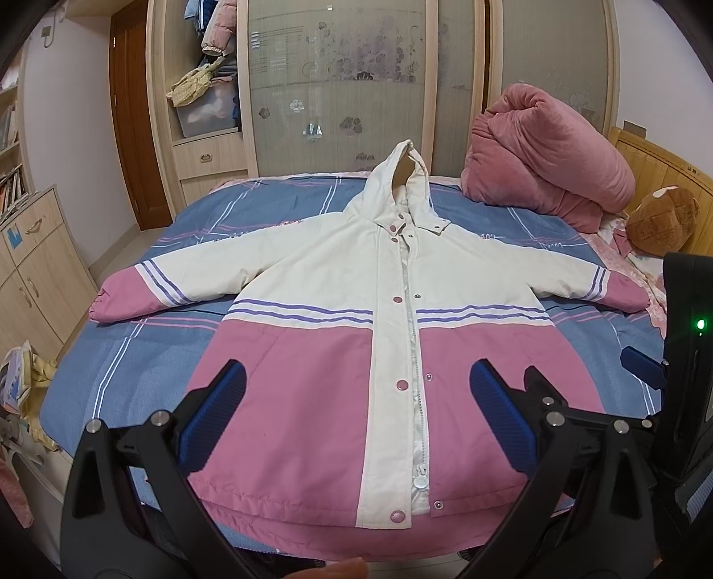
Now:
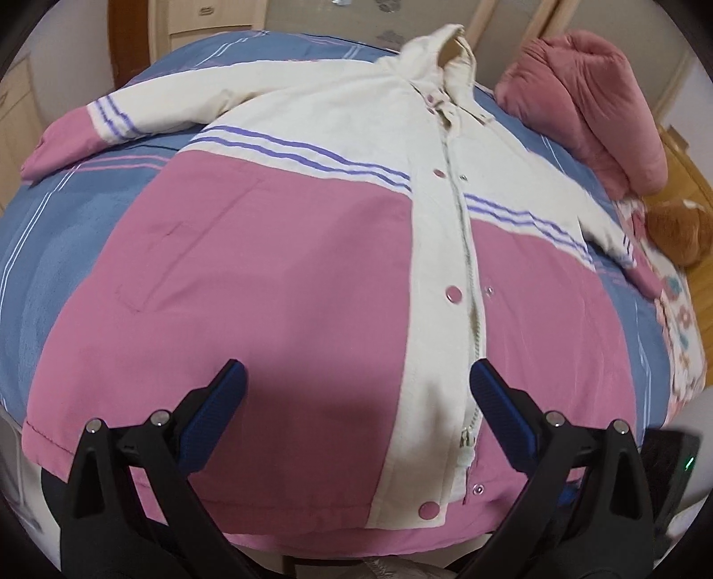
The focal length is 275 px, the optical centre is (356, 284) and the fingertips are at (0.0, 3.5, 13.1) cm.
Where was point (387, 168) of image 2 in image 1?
[356, 310]
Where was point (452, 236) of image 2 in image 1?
[402, 347]
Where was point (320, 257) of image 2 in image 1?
[315, 379]
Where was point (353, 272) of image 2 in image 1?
[334, 384]
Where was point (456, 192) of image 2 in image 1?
[410, 311]
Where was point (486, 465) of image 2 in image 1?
[439, 488]
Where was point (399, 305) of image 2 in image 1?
[363, 398]
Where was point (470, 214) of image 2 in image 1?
[419, 326]
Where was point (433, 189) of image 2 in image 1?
[391, 314]
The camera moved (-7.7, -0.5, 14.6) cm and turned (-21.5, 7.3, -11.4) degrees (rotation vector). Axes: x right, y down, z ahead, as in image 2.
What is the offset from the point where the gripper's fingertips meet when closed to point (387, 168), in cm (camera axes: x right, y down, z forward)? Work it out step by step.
Same point in image 1: (356, 310)
Lens distortion: small
Corrected for the turn = (356, 310) rotated by (21.5, -7.3, 11.4) degrees = (325, 201)
Disparity in x = 325 - 387 = -62 px
Pixels from centre = 325 - 356 = -31 px
Depth = (focal length × move right - pixels from centre × move ahead) / disparity = (275 × (-7.7) - (-31) × 14.6) / (-62) = (-2117.5 - (-452.6)) / (-62) = -1664.9 / (-62) = 26.9 cm
Right of the camera ≈ 3.3 cm
Down from the camera ≈ -12.2 cm
Offset = (right, down, depth) - fingertips = (3.3, -12.2, 26.9) - (0.0, 3.5, 13.1) = (3.3, -15.7, 13.8) cm
Is that point where the fingertips would close? no
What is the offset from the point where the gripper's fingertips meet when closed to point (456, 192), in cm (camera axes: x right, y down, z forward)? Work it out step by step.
Same point in image 1: (410, 311)
Lens distortion: too large to triangulate
Estimated depth ≈ 28.3 cm
Right of the camera ≈ 11.3 cm
Down from the camera ≈ -10.4 cm
Offset = (right, down, depth) - fingertips = (11.3, -10.4, 28.3) - (0.0, 3.5, 13.1) = (11.3, -13.9, 15.2) cm
Is that point where the fingertips would close? no
